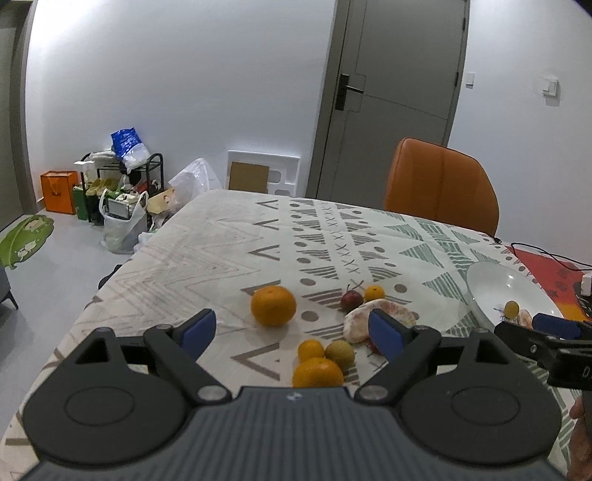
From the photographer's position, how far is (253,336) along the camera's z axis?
0.253 metres

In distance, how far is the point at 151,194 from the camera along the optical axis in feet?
5.468

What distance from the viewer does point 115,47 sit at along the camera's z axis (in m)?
1.250

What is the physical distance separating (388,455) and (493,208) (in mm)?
1019

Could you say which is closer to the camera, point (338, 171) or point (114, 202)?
point (114, 202)

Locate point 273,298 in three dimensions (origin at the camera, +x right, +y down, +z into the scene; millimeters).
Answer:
(-19, 48, 259)

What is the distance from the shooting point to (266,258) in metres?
0.364

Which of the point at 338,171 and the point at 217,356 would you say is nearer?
the point at 217,356

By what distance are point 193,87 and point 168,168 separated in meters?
0.591

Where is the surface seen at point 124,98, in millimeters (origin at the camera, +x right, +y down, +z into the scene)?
(-1205, -1056, 1468)

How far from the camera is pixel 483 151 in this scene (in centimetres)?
122.5

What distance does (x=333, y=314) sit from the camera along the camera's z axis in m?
0.298

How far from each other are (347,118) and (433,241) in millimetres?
1351

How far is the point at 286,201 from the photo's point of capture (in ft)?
1.793

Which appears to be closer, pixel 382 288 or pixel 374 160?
pixel 382 288

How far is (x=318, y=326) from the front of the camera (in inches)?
10.99

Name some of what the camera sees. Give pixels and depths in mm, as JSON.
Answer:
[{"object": "large orange", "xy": [273, 306], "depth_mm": 256}, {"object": "dark red fruit", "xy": [351, 300], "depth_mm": 294}, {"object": "tablecloth", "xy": [221, 259], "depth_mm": 349}, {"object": "pale round fruit", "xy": [340, 351], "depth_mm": 227}]

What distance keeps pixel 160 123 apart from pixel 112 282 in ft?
5.684
